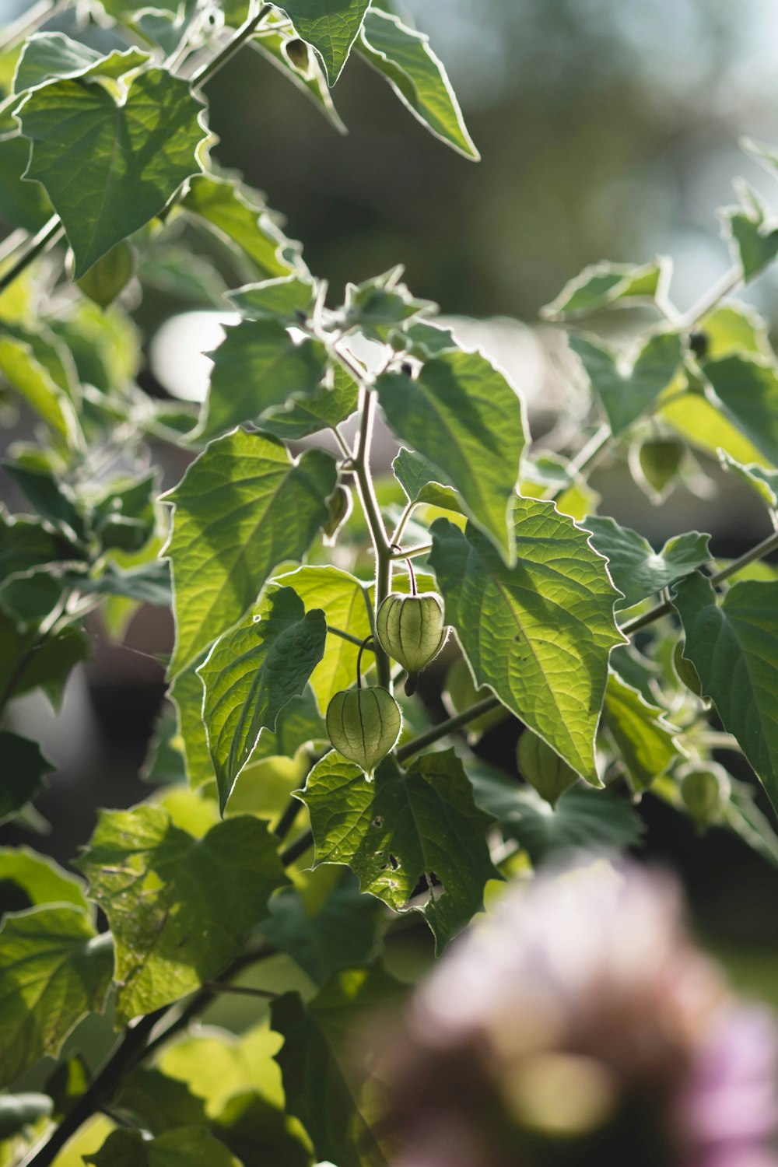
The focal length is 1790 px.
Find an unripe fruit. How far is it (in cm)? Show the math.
Pixel: (411, 630)
Edges: (409, 595), (413, 690)
Size in pixels = √((413 − 409)² + (690 − 595)²) = 95 px
Physical size ≈ 3.1 cm
Depth = focal length × physical size / size in pixels = 1790 × 3.1 / 95 = 58.4 cm
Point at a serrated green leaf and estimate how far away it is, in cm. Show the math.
Pixel: (534, 625)
Edges: (471, 527), (600, 783)
Size in pixels = √((600 − 471)² + (783 − 527)²) = 287 px
Physical size ≈ 9.6 cm
Depth = focal length × physical size / size in pixels = 1790 × 9.6 / 287 = 59.9 cm
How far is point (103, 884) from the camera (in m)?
0.69
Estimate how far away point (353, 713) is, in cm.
60.2
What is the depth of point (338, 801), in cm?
64.1
